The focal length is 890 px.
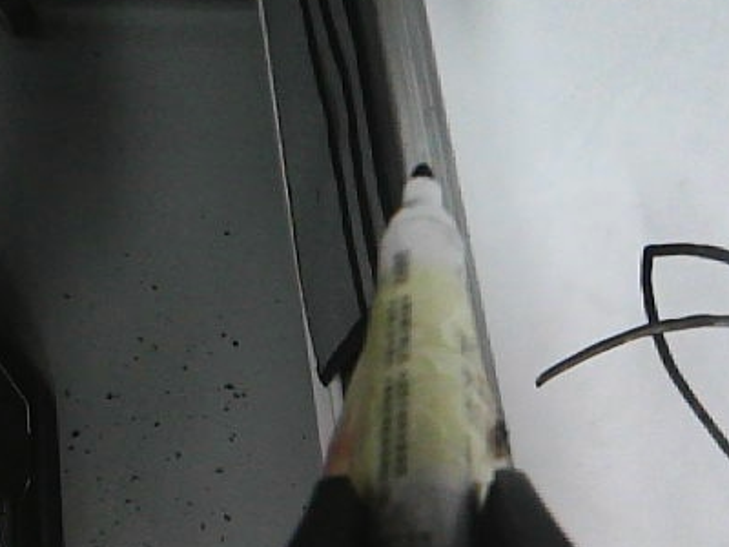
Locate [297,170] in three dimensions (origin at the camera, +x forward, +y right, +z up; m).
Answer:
(0.653, -0.048, 0.074)

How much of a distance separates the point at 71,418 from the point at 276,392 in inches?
9.09

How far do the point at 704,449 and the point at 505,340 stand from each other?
7.0cm

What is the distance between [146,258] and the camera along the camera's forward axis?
1.11 m

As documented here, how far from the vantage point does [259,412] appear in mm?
1083

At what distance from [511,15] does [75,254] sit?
892mm

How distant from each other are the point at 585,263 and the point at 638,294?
0.02 m

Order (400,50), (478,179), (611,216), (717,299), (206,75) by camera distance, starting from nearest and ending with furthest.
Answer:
(717,299) < (611,216) < (478,179) < (400,50) < (206,75)

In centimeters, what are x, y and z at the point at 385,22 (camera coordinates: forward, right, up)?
(32.7, 0.8, 9.0)

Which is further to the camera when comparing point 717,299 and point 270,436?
point 270,436

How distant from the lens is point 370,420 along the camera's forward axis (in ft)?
0.40

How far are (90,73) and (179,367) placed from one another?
1.303ft

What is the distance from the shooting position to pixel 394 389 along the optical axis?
0.12 meters

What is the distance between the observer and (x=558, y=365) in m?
0.27

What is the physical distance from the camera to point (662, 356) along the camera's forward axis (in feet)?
0.83

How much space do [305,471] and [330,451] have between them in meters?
0.97

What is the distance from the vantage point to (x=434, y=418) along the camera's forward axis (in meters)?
0.12

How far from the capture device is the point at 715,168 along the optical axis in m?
0.25

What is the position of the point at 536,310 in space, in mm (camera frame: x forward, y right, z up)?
(279, 55, -12)

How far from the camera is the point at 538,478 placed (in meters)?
0.27

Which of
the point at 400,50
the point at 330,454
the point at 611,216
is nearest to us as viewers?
the point at 330,454

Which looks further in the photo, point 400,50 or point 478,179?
point 400,50
